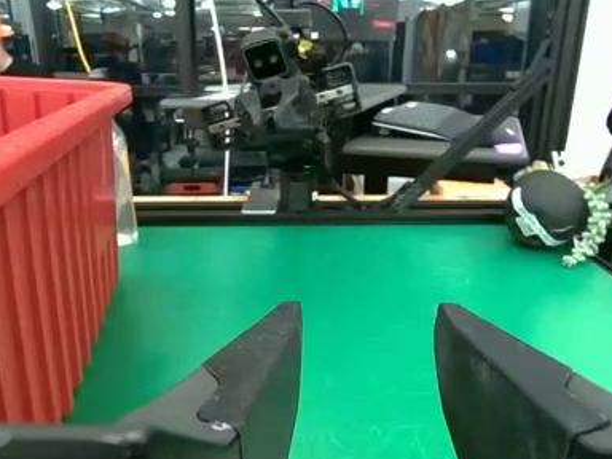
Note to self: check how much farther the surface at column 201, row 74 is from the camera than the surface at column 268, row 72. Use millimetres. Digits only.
583
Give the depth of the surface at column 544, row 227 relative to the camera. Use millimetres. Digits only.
637
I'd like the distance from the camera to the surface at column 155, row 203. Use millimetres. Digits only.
820
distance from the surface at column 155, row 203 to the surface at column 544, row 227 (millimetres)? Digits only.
566
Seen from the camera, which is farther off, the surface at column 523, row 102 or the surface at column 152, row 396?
surface at column 523, row 102
